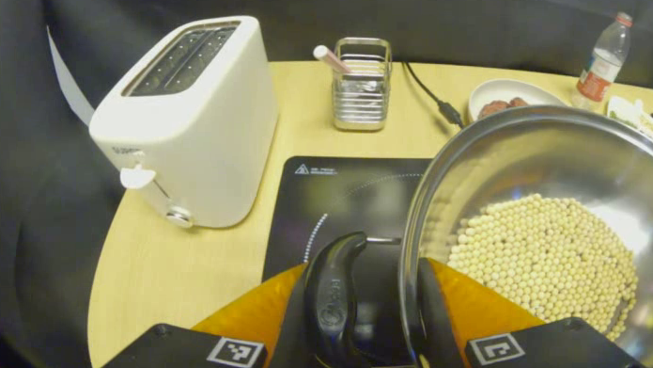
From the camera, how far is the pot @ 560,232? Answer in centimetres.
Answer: 19.6 centimetres
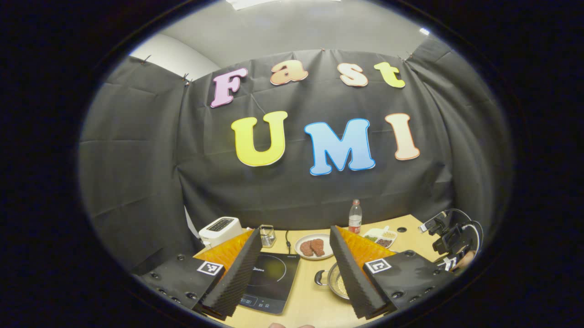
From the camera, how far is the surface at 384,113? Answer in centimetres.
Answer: 69.2 centimetres
